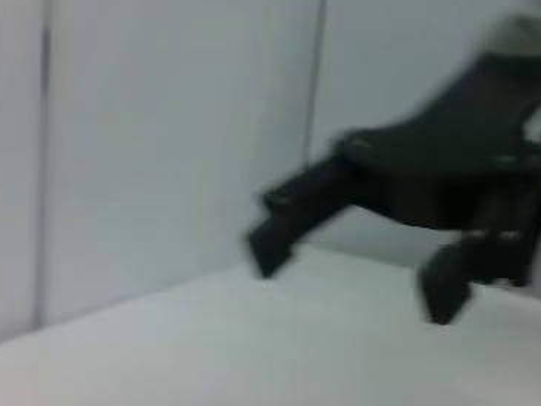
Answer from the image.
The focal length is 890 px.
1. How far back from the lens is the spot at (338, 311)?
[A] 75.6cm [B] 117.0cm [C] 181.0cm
A
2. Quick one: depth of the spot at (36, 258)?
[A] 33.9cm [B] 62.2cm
B
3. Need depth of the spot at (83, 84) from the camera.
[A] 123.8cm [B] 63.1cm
B
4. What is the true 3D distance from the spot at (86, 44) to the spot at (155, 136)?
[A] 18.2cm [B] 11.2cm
B
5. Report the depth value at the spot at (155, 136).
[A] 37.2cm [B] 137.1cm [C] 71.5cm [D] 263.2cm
C
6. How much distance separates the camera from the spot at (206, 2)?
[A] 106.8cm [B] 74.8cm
B
